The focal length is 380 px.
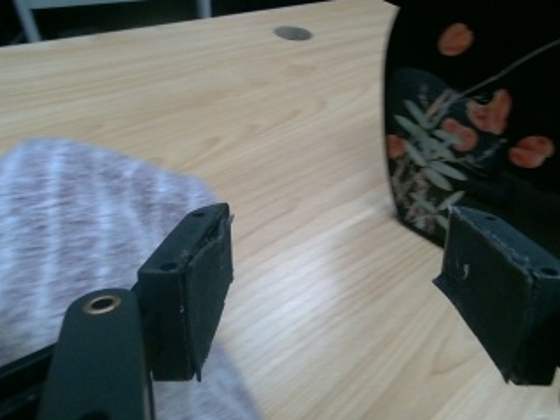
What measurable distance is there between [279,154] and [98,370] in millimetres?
252

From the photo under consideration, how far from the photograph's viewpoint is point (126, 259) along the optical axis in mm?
136

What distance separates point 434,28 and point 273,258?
5.98 inches

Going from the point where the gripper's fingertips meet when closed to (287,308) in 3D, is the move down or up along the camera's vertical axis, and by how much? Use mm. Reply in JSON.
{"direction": "down", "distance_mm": 44}

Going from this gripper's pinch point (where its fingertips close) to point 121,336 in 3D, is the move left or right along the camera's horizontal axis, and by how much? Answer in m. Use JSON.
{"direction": "left", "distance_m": 0.040}

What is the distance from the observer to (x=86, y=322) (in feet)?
0.21

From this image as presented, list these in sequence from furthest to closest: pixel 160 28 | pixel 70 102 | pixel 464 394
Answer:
1. pixel 160 28
2. pixel 70 102
3. pixel 464 394

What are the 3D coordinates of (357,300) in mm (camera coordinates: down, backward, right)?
(50, -207, 43)

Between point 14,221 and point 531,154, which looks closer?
point 14,221

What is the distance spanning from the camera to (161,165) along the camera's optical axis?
0.28 meters

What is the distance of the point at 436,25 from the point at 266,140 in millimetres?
154

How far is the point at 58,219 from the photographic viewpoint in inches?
5.50

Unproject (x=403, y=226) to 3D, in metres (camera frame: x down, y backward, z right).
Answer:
(0.011, -0.251, 0.083)

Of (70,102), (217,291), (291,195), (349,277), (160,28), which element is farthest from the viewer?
(160,28)

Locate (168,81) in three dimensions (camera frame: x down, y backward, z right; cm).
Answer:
(-12.1, -36.4, -10.4)

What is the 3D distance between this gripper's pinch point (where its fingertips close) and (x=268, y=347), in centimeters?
9.5

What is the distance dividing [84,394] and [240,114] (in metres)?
0.30

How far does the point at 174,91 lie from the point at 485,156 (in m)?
0.27

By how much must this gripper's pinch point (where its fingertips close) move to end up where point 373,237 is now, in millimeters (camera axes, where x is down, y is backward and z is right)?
(10, -130, 45)

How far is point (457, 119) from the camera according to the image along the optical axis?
0.20 m

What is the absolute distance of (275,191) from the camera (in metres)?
0.27

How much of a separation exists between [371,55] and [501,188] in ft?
1.03

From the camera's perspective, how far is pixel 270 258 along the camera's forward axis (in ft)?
0.73

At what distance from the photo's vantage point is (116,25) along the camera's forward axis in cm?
184.9

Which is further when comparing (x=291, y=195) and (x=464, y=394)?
(x=291, y=195)

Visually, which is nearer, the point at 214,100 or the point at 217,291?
the point at 217,291

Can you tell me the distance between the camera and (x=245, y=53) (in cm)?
42.6
